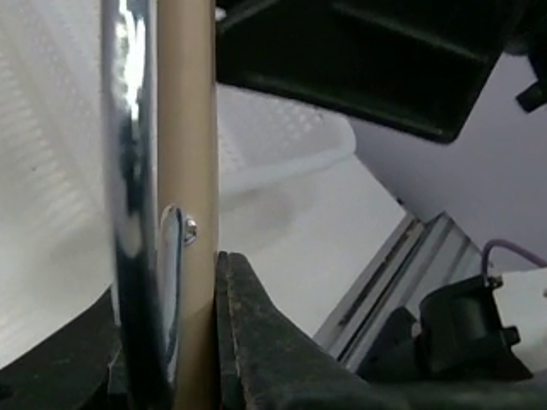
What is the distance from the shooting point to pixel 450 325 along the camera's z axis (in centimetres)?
53.0

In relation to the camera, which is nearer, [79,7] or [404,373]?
[404,373]

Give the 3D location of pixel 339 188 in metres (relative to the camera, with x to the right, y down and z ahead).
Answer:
(0.072, -0.018, 0.756)

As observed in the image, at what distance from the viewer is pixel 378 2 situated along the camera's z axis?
162 mm

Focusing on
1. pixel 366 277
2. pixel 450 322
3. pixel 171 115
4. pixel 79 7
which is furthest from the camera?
pixel 366 277

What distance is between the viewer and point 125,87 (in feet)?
0.23

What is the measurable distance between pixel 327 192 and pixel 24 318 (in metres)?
0.38

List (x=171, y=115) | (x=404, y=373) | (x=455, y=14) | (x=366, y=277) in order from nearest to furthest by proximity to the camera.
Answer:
(x=171, y=115)
(x=455, y=14)
(x=404, y=373)
(x=366, y=277)

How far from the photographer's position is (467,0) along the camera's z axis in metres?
0.17

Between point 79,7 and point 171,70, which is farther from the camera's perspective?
point 79,7

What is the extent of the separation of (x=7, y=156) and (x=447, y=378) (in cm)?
38.0

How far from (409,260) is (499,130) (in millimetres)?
181

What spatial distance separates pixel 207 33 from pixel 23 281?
15.07 inches

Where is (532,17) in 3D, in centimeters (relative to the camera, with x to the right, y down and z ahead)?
(9.8, -7.1, 25.9)

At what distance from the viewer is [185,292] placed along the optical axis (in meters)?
0.11

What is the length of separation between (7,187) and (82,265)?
3.21 inches

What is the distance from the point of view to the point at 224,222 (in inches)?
24.08

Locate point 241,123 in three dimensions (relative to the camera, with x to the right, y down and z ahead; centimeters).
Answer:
(-3.3, -8.3, 68.7)

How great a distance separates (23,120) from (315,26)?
42.9 centimetres

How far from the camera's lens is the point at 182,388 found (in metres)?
0.10

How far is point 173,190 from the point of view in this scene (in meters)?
0.11

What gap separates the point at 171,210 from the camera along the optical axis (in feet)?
0.35
